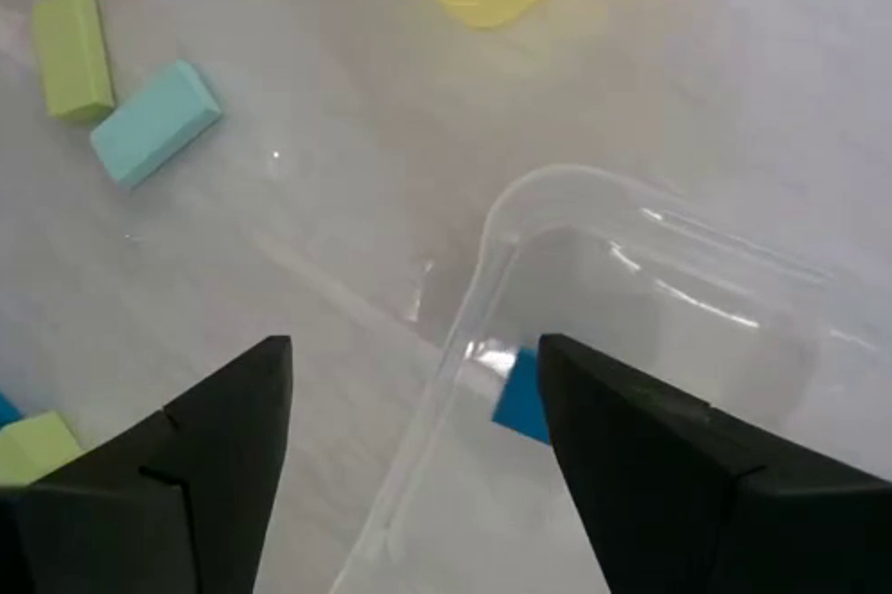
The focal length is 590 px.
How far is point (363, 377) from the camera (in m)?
0.266
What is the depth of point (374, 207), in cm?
26.3
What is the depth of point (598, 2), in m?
0.236
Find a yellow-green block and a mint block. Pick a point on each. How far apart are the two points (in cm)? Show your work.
Yellow-green block: at (72, 52), depth ≈ 28.1 cm
Mint block: at (155, 122), depth ≈ 27.2 cm
Difference in the image plane ≈ 5.7 cm
Depth difference = 28.1 − 27.2 = 0.9 cm
Total distance = √(difference in the image plane² + depth difference²) = √(5.7² + 0.9²) = 5.8 cm
